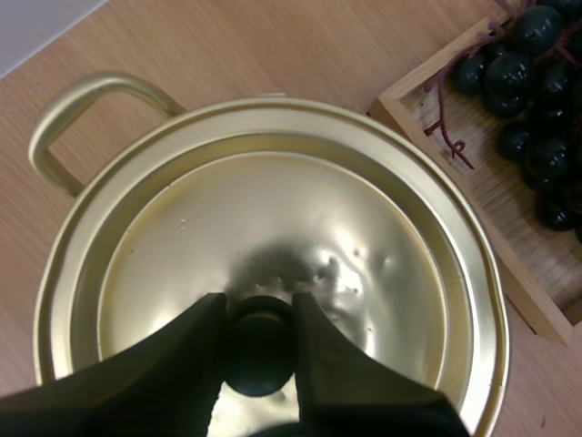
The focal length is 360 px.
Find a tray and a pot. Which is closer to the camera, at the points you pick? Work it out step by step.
Tray: pixel (540, 259), depth ≈ 19.4 cm
Pot: pixel (274, 196), depth ≈ 13.7 cm
Depths: 13.7 < 19.4
Closer: pot
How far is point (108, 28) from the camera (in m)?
0.210
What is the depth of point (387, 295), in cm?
13.3
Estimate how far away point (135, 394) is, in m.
0.058
